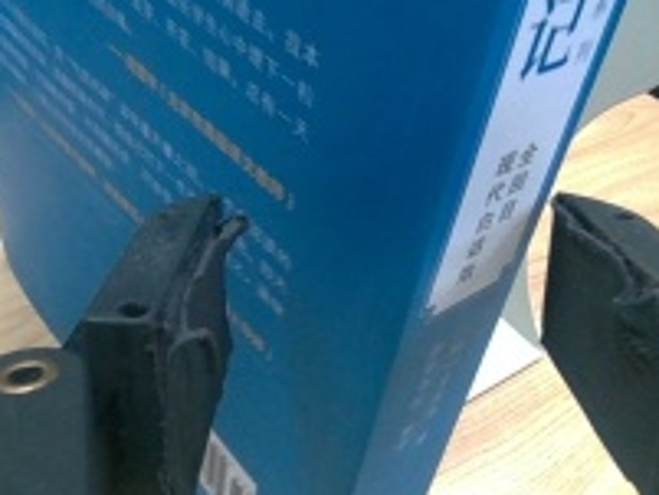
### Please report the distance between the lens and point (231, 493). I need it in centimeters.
Somewhere near 16.3cm.

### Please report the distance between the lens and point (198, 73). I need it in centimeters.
Somewhere near 9.6cm.

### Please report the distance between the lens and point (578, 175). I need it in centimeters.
Somewhere near 38.1cm.

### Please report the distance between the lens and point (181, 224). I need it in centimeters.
Somewhere near 8.6cm.

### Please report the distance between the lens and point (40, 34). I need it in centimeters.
Somewhere near 15.8cm.

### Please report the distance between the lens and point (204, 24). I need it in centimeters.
Somewhere near 9.0cm.

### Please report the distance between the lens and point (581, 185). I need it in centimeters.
37.4cm or so.

